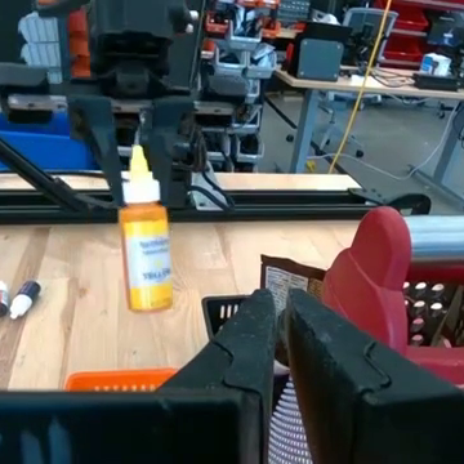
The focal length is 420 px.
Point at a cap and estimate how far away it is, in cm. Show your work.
Location: (141, 188)
Edge pixels: (141, 147), (141, 203)
Size in pixels = 203 − 147 = 56 px
Physical size ≈ 4.3 cm
Depth = focal length × physical size ÷ size in pixels = 420 × 4.3 ÷ 56 = 32.2 cm
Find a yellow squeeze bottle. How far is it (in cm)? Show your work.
Location: (145, 218)
Edge pixels: (121, 230), (167, 225)
Size in pixels = √((167 − 121)² + (230 − 225)²) = 46 px
Physical size ≈ 3.3 cm
Depth = focal length × physical size ÷ size in pixels = 420 × 3.3 ÷ 46 = 30.1 cm
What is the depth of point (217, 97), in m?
0.329
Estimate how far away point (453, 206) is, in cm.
279.2
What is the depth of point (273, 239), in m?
0.628
